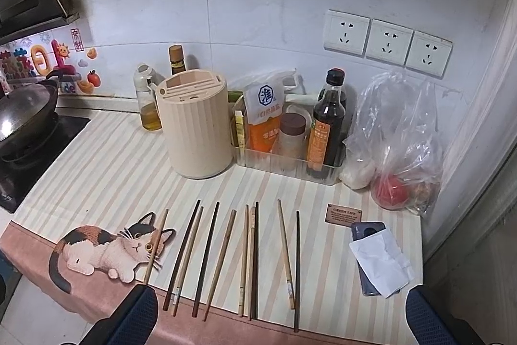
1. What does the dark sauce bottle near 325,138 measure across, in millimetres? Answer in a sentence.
For the dark sauce bottle near 325,138, the width is 58 millimetres.
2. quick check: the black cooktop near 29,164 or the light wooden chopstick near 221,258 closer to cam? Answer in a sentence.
Weighing the black cooktop near 29,164 against the light wooden chopstick near 221,258 for camera distance, the nearer is the light wooden chopstick.
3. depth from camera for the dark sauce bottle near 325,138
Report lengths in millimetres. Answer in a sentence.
The dark sauce bottle near 325,138 is at a depth of 584 millimetres.
